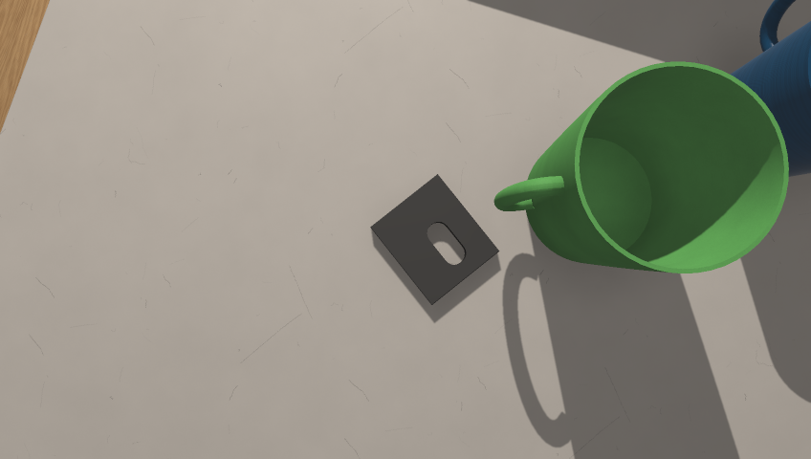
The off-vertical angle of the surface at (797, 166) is 2°.
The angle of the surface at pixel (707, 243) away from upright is 2°.
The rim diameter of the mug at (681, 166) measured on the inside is 9.5cm.
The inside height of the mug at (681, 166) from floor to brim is 12.7cm.
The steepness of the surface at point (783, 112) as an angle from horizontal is 88°.
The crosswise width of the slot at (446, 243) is 1.6cm.
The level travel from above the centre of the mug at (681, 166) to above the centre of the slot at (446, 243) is 10.5cm.
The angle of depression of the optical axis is 86°.
